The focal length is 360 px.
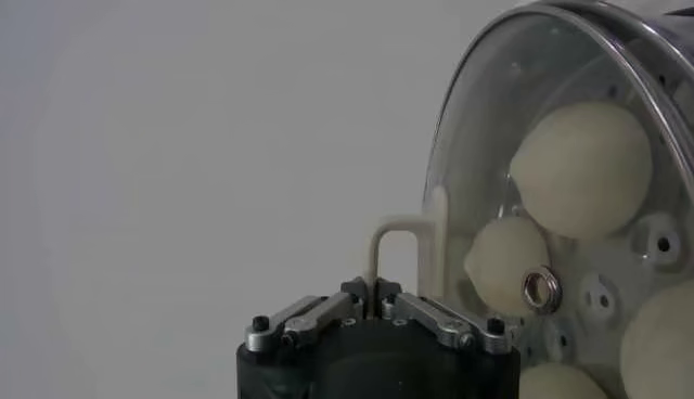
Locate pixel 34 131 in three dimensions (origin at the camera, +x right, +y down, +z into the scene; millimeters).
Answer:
(-418, -98, 473)

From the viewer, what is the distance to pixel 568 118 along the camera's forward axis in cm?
19.1

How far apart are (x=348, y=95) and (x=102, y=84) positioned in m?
0.33

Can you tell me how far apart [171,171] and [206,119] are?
8.4 cm

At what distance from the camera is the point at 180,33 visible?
0.48 m

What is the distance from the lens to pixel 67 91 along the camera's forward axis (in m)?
0.47

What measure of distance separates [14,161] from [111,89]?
0.16 m

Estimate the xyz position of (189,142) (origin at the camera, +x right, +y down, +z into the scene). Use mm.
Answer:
(-213, -85, 481)

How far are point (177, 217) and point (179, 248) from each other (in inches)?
1.66

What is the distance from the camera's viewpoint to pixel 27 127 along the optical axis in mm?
472

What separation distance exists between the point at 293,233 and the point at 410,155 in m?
0.19

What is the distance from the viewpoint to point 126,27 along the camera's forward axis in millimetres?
480

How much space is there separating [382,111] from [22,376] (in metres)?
0.60

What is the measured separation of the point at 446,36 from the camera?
0.51m

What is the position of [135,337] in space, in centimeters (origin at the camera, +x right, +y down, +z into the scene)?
(-28.4, 17.7, 47.4)

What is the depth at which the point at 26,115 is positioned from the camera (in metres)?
0.47

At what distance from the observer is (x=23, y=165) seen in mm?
471

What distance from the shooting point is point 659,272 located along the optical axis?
0.21 m
